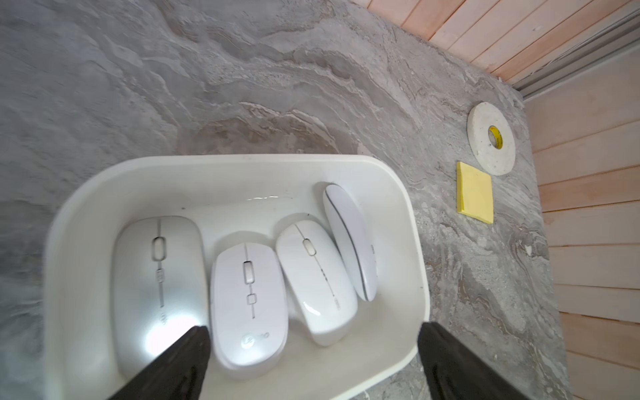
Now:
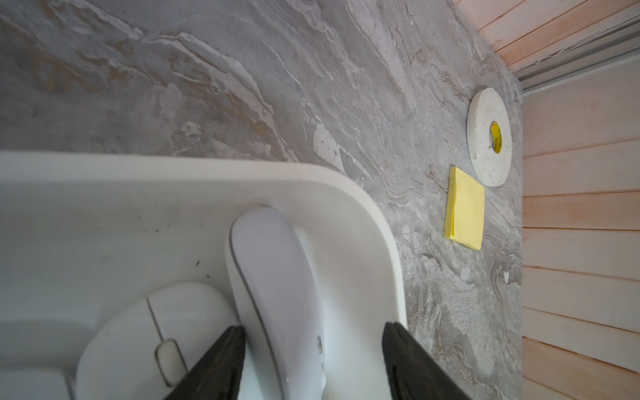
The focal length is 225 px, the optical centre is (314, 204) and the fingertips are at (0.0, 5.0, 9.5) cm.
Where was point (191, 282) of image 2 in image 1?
[309, 220]
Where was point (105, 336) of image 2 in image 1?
[283, 235]
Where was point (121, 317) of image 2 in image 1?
[285, 230]
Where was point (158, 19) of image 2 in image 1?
[284, 106]
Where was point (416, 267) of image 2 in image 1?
[436, 231]
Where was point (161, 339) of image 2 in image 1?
[304, 238]
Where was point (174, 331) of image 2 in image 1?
[307, 236]
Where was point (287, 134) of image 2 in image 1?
[343, 150]
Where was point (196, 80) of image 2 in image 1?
[300, 129]
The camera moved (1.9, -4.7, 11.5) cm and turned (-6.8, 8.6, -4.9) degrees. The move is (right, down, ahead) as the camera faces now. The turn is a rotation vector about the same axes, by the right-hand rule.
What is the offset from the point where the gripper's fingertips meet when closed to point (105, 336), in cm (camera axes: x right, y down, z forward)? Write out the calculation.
Same point in image 1: (283, 235)
Lens distortion: small
With the camera's turn undone = (283, 235) rotated by (6.8, -8.6, 4.9) degrees = (247, 204)
Shift in x = 247 - 105 = 142 px
Pixels from centre = 247 - 314 = -67 px
Depth = (focal length × move right - pixels from centre × move ahead) / shift = (225 × 1.9 - (-67) × 11.5) / 142 = (427.5 - (-770.5)) / 142 = 1198 / 142 = 8.4 cm
Right of the camera ≈ -7.9 cm
Down from the camera ≈ 4.7 cm
Offset = (right, down, depth) - fingertips = (-7.9, 4.7, 8.4) - (0.0, 5.0, 9.5) = (-7.9, -0.3, -1.1) cm
Between the fingers? no
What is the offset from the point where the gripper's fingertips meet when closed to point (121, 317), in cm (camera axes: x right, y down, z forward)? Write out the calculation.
Same point in image 1: (285, 230)
Lens distortion: small
With the camera's turn undone = (285, 230) rotated by (6.8, -8.6, 4.9) degrees = (249, 199)
Shift in x = 249 - 121 = 128 px
Pixels from centre = 249 - 314 = -65 px
Depth = (focal length × move right - pixels from centre × move ahead) / shift = (225 × 1.9 - (-65) × 11.5) / 128 = (427.5 - (-747.5)) / 128 = 1175 / 128 = 9.2 cm
Right of the camera ≈ -8.0 cm
Down from the camera ≈ 4.4 cm
Offset = (right, down, depth) - fingertips = (-8.0, 4.4, 9.2) - (0.0, 5.0, 9.5) = (-8.0, -0.6, -0.3) cm
Between the fingers? no
